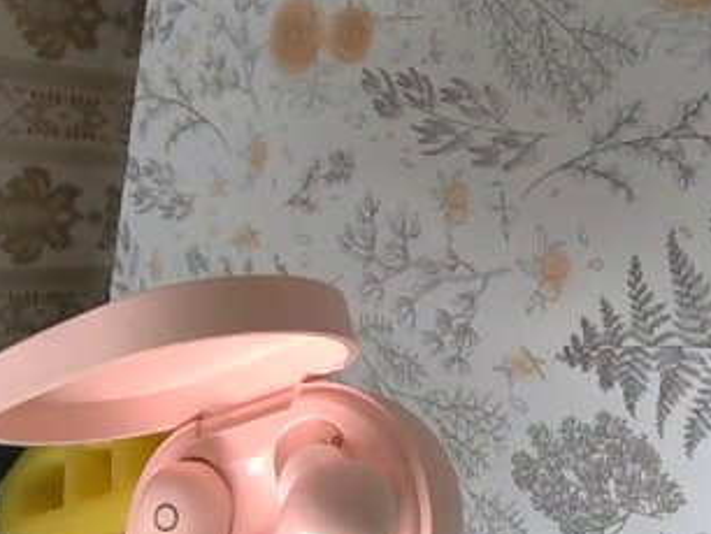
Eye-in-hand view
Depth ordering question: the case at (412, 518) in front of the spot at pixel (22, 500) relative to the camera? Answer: Yes.
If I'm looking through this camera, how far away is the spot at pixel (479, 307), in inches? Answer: Approx. 15.5 in.
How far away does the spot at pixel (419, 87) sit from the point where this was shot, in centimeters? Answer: Approx. 41.5 cm.
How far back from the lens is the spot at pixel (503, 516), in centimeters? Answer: Approx. 38.9 cm.
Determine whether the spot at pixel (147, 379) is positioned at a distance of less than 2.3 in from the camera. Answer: No.
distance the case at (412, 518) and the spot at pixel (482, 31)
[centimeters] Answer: Approx. 30.3 cm.
